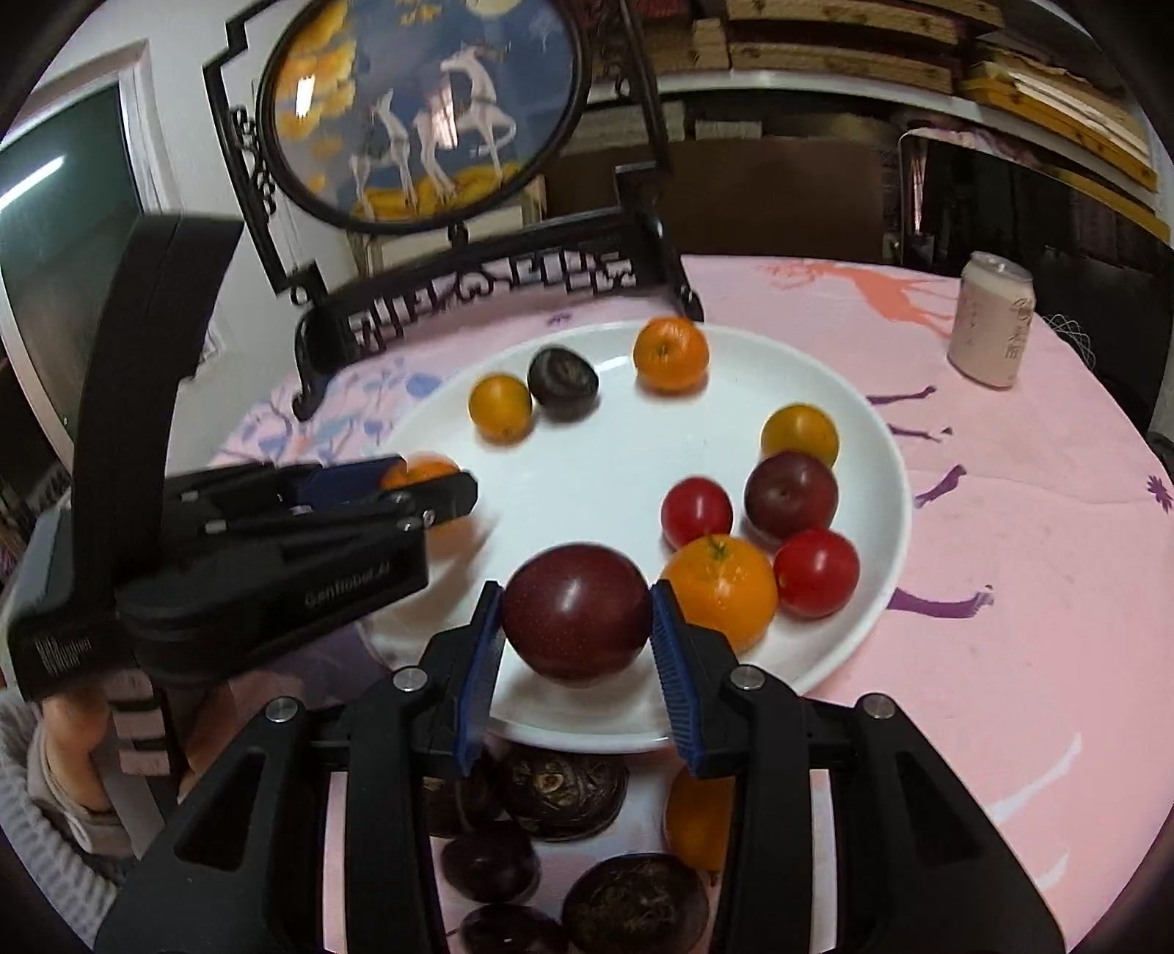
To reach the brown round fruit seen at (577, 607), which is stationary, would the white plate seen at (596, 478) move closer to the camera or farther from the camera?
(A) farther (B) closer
B
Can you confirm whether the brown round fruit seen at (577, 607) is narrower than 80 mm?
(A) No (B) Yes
B
